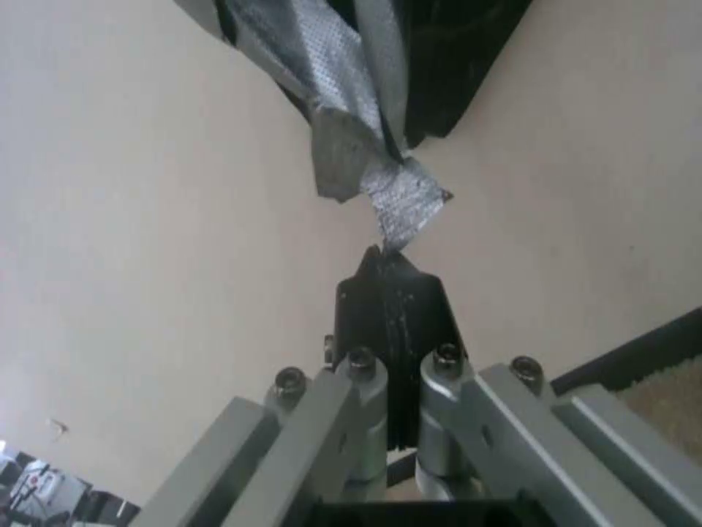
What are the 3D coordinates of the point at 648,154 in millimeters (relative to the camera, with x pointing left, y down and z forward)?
(-269, -75, 318)

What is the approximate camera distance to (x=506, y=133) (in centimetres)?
32.8

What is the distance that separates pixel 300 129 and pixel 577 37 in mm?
242

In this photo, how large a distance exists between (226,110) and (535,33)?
0.280 metres

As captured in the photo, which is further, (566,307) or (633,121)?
(566,307)

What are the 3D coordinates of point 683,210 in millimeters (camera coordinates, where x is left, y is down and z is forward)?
(-320, -39, 338)

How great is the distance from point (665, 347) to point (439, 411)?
0.496m

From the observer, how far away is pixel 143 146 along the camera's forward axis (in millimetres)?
383

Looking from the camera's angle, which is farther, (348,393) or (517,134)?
(517,134)

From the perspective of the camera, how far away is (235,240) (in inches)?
17.30

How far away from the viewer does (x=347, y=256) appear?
0.423 meters

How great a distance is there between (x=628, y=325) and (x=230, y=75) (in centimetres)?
49.6

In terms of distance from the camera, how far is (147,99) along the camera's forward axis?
13.83 inches

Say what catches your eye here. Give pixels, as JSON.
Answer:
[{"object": "trash bag", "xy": [398, 200]}]

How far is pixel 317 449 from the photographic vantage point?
0.070m

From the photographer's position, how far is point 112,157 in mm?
396

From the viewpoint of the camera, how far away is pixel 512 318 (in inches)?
17.68

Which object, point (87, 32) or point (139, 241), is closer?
point (87, 32)
